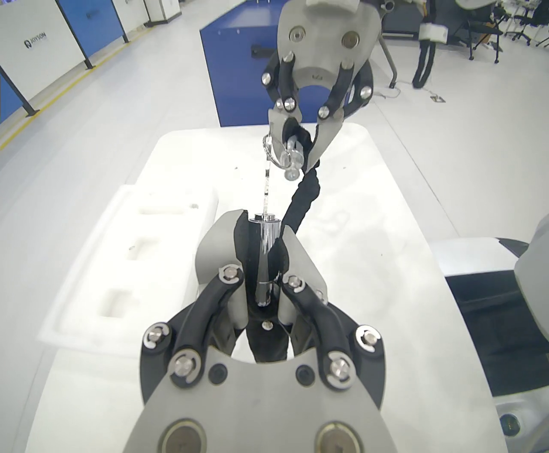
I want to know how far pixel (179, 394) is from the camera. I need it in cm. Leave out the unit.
5.4

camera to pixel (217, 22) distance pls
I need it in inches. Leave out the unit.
22.3

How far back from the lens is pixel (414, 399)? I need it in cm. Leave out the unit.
22.9

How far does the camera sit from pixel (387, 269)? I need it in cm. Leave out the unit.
32.9

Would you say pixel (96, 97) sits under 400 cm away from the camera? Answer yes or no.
Yes.

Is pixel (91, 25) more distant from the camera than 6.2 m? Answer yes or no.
No.

